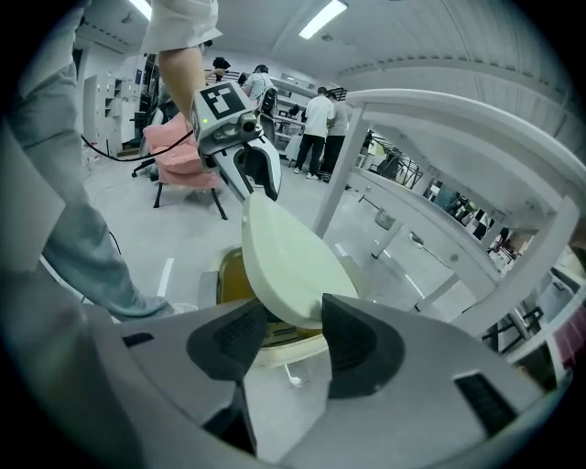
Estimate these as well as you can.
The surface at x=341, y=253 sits 99.1 centimetres from the camera.
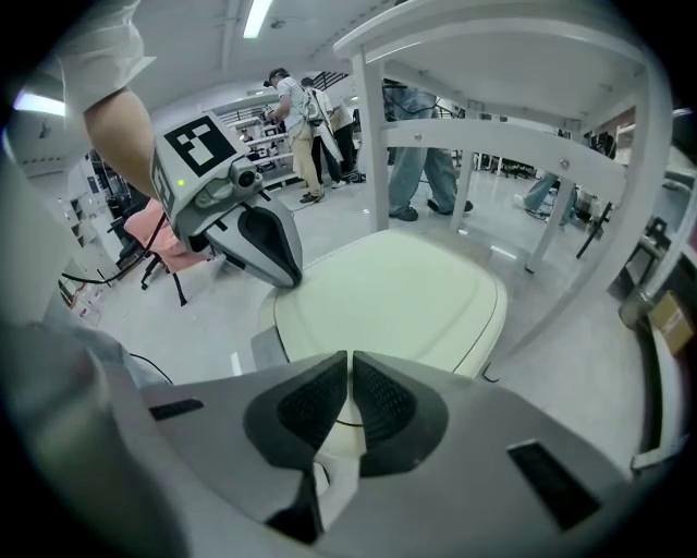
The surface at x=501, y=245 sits 83.4 centimetres from the camera.
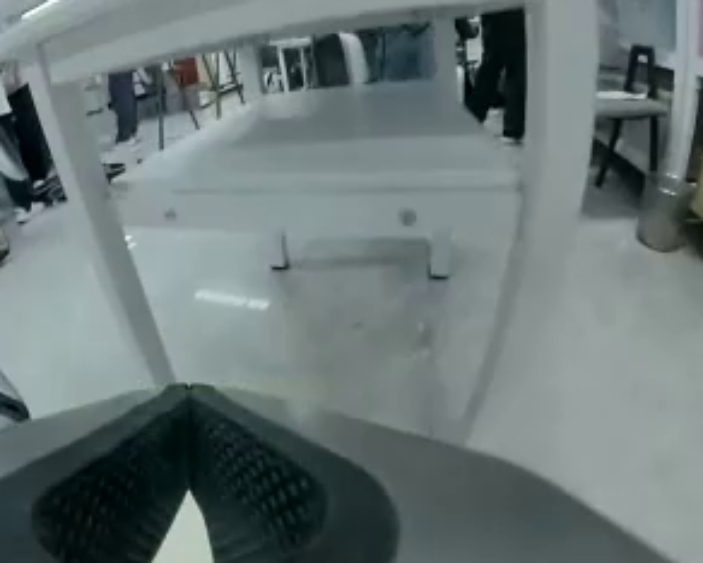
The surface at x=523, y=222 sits 34.7 centimetres from the camera.
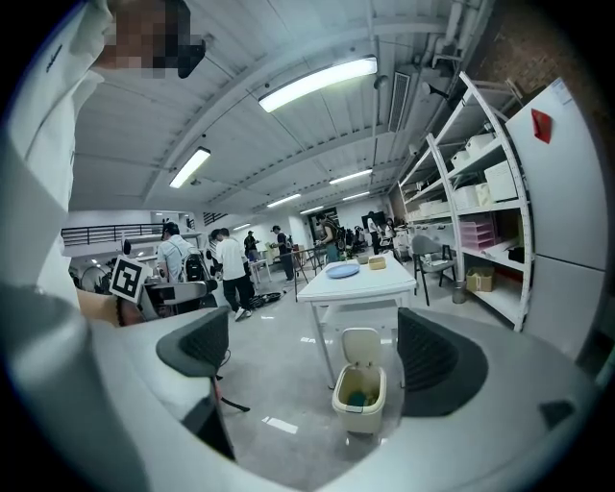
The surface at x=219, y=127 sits 160.7 centimetres from the camera.
